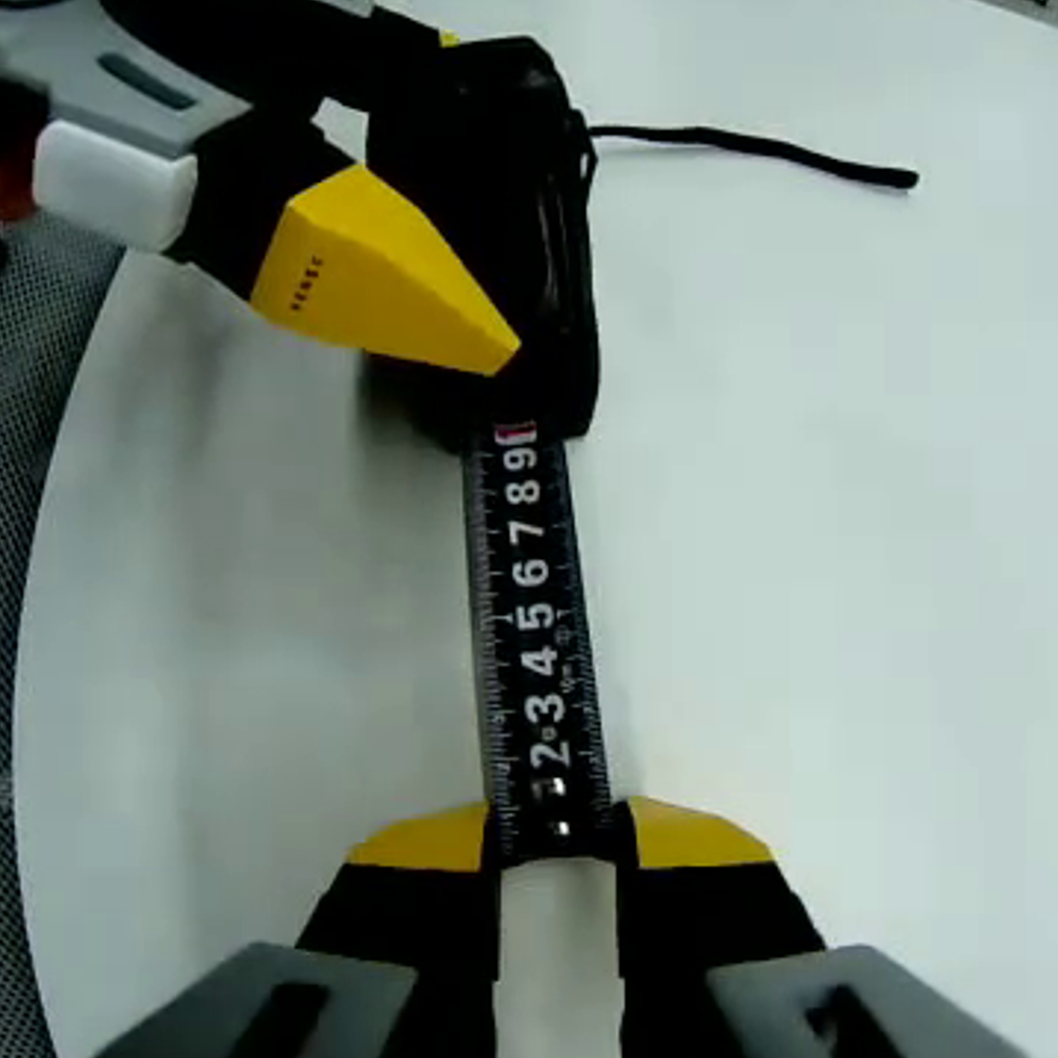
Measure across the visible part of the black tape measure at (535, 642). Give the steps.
True span ≈ 2.3 cm
Edges: (474, 649), (588, 636)
Apparent span = sqrt((588 - 474)^2 + (649 - 636)^2) = 115 px
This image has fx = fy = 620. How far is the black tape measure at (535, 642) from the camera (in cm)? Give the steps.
Depth = focal length * true span / apparent span = 620 * 2.3 / 115 = 12.4 cm
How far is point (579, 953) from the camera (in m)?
0.11
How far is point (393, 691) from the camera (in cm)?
13.8
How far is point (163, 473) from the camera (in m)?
0.17
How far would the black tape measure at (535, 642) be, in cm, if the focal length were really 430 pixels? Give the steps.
Depth = focal length * true span / apparent span = 430 * 2.3 / 115 = 8.6 cm
